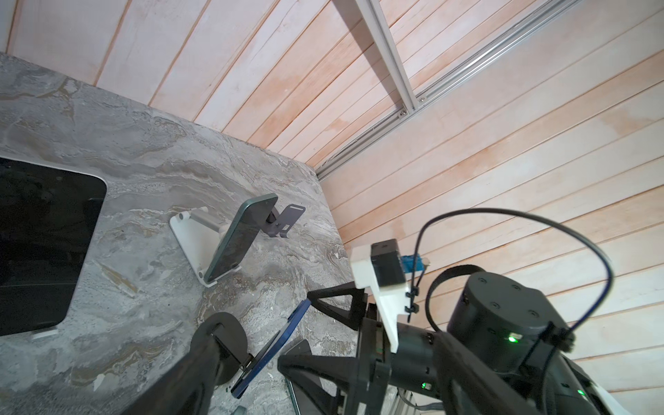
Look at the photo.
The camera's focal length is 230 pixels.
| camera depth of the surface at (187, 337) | 30.6 cm |
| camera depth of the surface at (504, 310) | 18.6 cm |
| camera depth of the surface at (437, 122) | 70.8 cm |
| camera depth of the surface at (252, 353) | 36.9 cm |
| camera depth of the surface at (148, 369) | 26.2 cm |
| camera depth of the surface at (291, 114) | 57.8 cm |
